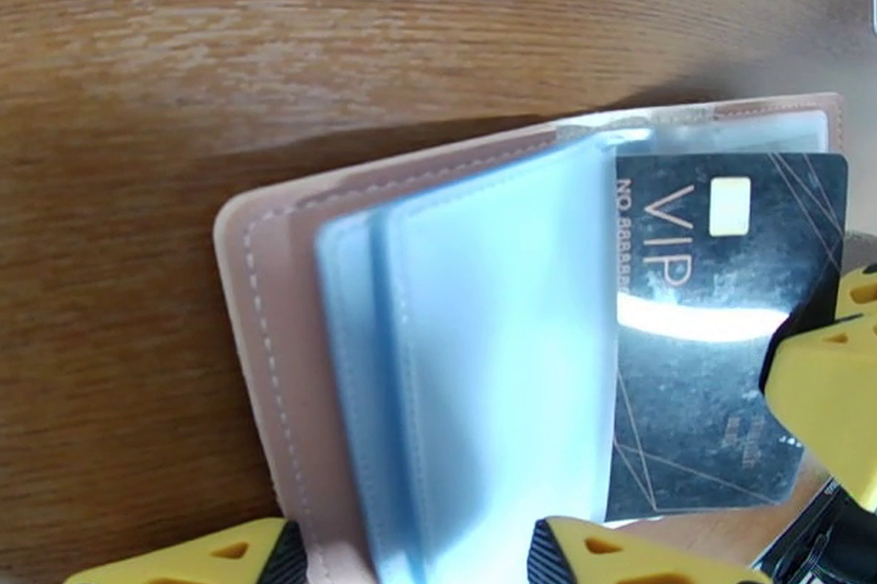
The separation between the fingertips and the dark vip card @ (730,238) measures 7 centimeters.
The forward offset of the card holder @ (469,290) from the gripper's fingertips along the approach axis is 2 centimeters.
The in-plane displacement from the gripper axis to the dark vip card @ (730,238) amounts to 5 centimeters to the right and 4 centimeters up.
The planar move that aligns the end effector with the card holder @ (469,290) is 0 centimeters to the right and 4 centimeters up.
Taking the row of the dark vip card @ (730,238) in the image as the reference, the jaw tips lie below it.
